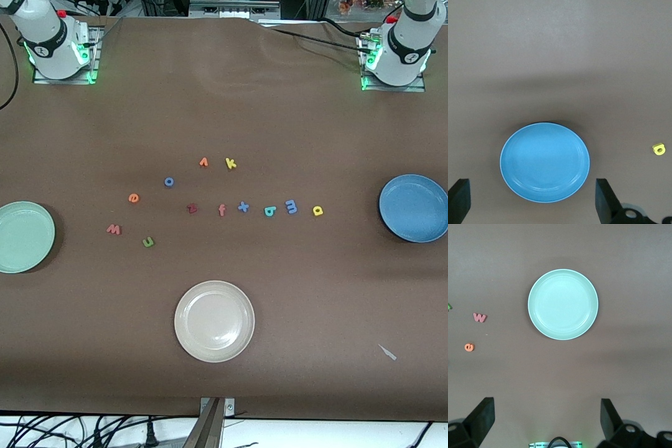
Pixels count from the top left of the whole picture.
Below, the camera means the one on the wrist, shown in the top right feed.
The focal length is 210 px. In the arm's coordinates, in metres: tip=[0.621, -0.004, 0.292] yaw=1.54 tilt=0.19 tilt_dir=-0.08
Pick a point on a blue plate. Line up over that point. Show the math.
Blue plate: pixel (545, 162)
Where the gripper would land: (543, 93)
Error right in the image: about 0.001 m
Error up in the image: about -0.160 m
Image right, in the arm's axes = (cos(yaw), sin(yaw)) = (cos(1.54), sin(1.54)) = (0.031, 1.000)
Image up, in the arm's axes = (-sin(yaw), cos(yaw)) = (-1.000, 0.031)
Move = error right * image right + error up * image up = 0.001 * (0.031, 1.000) + (-0.160) * (-1.000, 0.031) = (0.160, -0.004) m
Target = tip + move = (0.621, -0.004) + (0.160, -0.004) = (0.781, -0.008) m
Distance to move = sqrt(0.160^2 + (-0.004)^2) = 0.160 m
Lined up before moving (within 0.02 m)? 0.160 >= 0.02, so no
